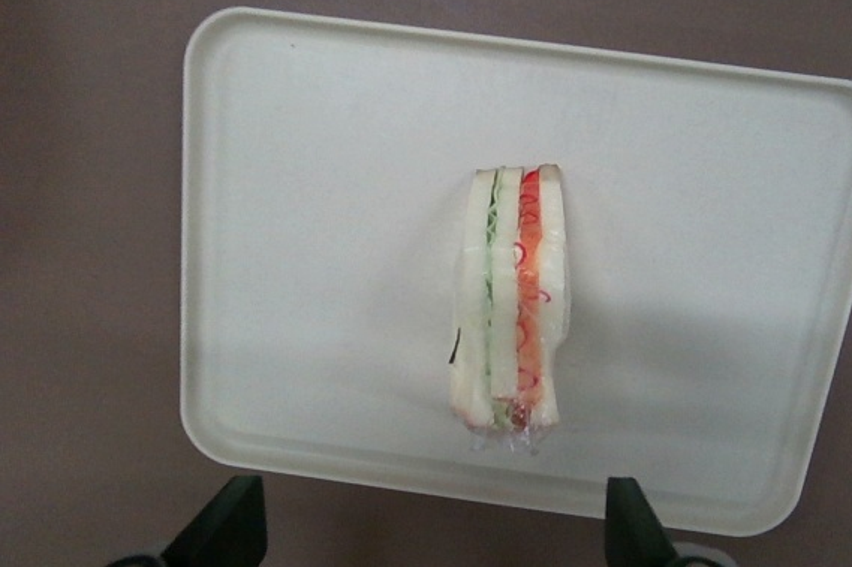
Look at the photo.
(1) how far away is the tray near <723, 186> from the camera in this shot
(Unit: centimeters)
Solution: The camera is 31.7 centimeters from the tray near <723, 186>.
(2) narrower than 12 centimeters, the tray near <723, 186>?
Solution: no
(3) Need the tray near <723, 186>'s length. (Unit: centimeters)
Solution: It's about 38.6 centimeters long.
